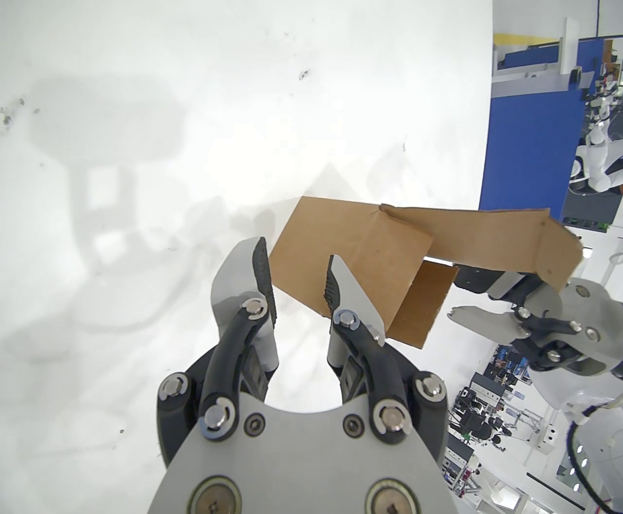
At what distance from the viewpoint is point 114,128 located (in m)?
0.116

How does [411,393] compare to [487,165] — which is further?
[487,165]

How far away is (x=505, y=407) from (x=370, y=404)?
7.556m

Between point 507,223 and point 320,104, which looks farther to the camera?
point 320,104

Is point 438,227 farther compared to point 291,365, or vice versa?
point 291,365

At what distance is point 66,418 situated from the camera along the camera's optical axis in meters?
0.137

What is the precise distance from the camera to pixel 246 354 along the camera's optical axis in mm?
76

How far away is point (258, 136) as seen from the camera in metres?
0.165

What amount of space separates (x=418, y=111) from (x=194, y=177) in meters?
0.278

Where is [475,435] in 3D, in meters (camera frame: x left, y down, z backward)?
(-3.796, 3.790, -4.779)

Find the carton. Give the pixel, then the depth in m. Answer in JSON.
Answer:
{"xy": [360, 253], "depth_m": 0.149}

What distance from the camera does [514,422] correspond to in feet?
15.690

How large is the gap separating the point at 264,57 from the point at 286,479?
21.5 centimetres

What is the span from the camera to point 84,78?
0.102 m

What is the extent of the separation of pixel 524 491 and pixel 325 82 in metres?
7.572

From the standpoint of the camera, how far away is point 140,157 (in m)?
0.128

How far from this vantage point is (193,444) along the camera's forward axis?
55mm

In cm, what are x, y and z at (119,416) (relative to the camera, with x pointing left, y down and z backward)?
(13.3, 11.1, -15.9)
